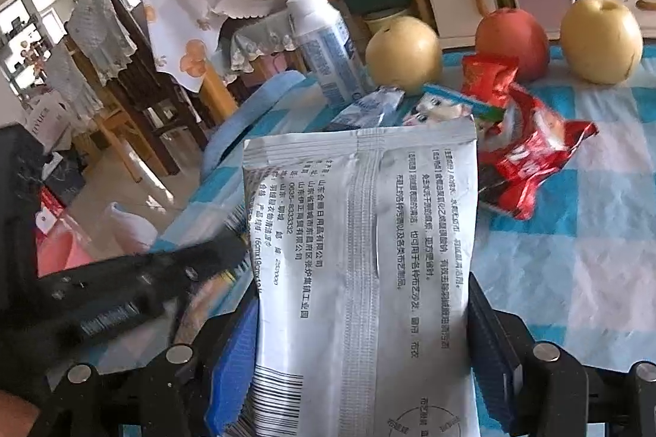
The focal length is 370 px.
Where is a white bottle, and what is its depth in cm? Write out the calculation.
Position in the image: (320, 32)
Edge pixels: (304, 58), (349, 35)
Apparent size = sqrt((349 - 304)^2 + (58 - 35)^2) = 51 px
Actual size ≈ 5.3 cm
Depth = focal length * actual size / apparent size = 370 * 5.3 / 51 = 38.5 cm
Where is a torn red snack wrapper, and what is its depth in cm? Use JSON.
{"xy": [512, 172], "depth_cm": 21.1}
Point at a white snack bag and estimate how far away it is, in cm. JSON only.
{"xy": [360, 403], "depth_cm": 9.3}
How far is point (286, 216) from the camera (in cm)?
12.1
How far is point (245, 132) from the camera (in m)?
0.471
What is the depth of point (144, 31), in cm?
107.3
